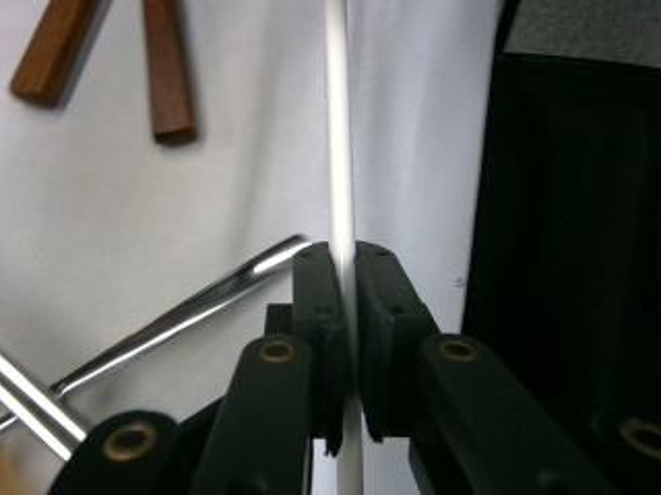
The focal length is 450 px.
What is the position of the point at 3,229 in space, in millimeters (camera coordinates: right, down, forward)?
(-117, -6, 152)

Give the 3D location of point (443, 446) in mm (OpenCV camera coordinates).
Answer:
(16, 29, 66)

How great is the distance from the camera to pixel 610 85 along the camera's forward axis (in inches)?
11.01

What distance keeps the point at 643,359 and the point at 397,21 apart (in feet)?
0.574

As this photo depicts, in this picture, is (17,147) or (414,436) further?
(17,147)

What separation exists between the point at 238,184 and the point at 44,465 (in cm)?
11.1

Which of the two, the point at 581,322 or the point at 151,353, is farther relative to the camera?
the point at 581,322

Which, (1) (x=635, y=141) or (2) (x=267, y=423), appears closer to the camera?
(2) (x=267, y=423)

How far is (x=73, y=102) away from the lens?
0.166 meters

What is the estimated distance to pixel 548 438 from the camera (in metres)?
0.053

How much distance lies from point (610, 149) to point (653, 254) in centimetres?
6.4

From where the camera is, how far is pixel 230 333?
0.486 feet

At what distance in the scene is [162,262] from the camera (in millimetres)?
153

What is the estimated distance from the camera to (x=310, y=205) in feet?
0.528

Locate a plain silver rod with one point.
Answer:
[339, 155]

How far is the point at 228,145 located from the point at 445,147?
81 millimetres

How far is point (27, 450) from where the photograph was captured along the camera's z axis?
13.5 cm

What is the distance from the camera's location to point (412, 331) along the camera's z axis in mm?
76
